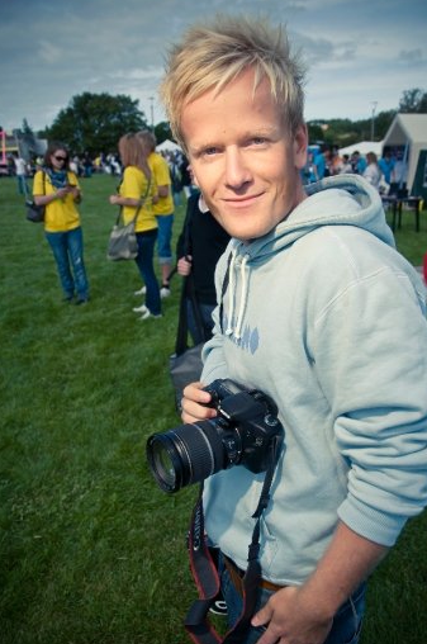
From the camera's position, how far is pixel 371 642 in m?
2.16

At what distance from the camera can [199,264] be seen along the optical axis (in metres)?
4.11

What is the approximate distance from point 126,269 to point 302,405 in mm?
8870

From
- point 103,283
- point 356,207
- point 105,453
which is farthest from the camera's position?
point 103,283

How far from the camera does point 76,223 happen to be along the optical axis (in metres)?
7.03

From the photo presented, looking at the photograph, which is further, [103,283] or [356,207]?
[103,283]

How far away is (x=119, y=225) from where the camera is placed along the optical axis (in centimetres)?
625

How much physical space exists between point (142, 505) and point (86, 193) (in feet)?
87.3

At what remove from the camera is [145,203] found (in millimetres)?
6040

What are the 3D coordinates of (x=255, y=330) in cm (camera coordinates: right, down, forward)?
(11, 2, 116)

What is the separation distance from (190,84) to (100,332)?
18.2 ft

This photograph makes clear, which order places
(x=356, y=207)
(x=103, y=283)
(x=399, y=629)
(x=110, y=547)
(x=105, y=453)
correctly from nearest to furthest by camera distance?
(x=356, y=207)
(x=399, y=629)
(x=110, y=547)
(x=105, y=453)
(x=103, y=283)

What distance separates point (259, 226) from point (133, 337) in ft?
17.0

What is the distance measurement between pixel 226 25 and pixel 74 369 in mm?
4723

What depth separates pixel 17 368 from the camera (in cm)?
544

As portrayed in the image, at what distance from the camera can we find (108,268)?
32.2ft

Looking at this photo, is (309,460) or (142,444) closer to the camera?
(309,460)

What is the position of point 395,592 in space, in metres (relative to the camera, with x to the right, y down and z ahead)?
(1.05, 1.55, 2.40)

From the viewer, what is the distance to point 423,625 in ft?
7.29

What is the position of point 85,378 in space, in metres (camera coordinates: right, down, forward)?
(-1.50, 0.67, 5.14)

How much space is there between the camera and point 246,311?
1237mm

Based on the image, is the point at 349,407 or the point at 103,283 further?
the point at 103,283

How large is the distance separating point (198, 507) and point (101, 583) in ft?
4.92
